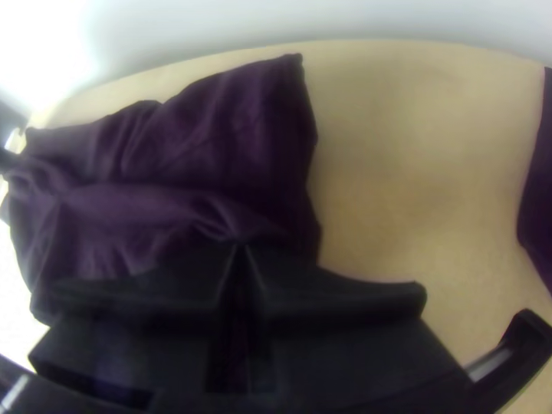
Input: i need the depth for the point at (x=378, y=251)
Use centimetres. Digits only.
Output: 13.7
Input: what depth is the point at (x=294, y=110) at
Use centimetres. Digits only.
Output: 15.8
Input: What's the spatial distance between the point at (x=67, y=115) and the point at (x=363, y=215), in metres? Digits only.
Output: 0.472
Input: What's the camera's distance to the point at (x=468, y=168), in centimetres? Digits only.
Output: 13.0
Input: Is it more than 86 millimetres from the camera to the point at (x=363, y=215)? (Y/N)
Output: Y.
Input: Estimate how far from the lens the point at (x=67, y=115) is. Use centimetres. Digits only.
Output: 32.8
